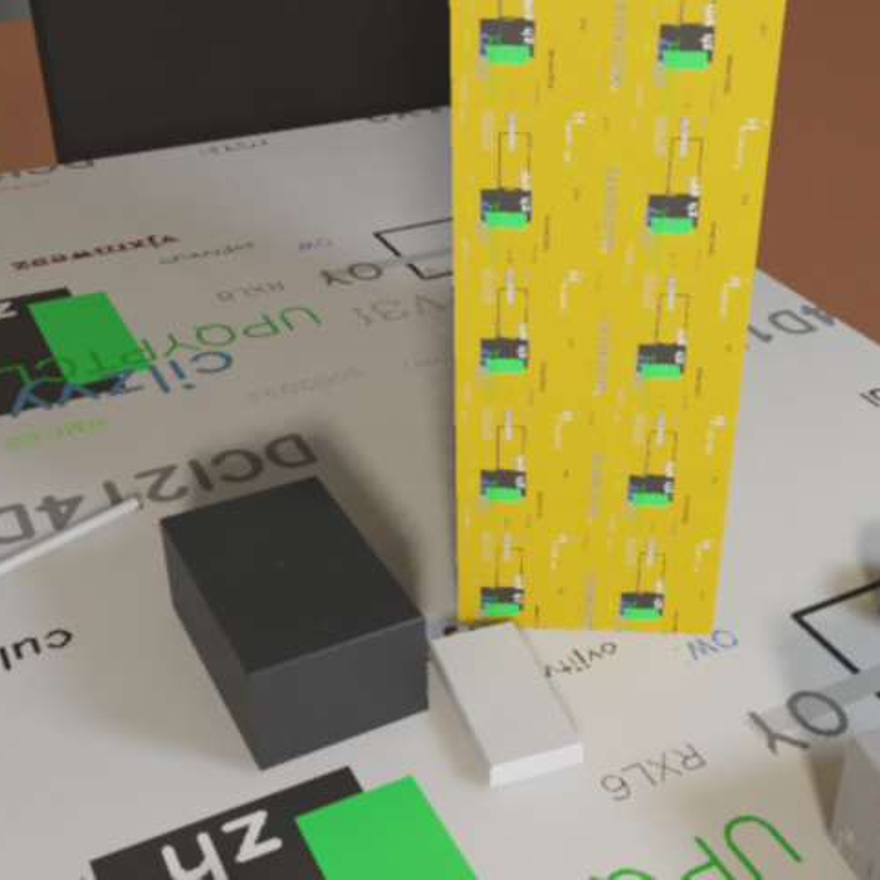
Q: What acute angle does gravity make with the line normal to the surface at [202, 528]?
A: 0 degrees.
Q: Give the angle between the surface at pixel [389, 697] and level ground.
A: 90 degrees.
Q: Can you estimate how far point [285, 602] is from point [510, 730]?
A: 0.085 metres.
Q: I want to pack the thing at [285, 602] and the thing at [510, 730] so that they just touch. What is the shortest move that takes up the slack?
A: 0.008 metres.
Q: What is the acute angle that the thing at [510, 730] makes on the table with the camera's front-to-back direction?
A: 17 degrees.
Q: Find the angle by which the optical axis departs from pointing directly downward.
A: 58 degrees.
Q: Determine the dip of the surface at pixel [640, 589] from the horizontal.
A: 90 degrees.
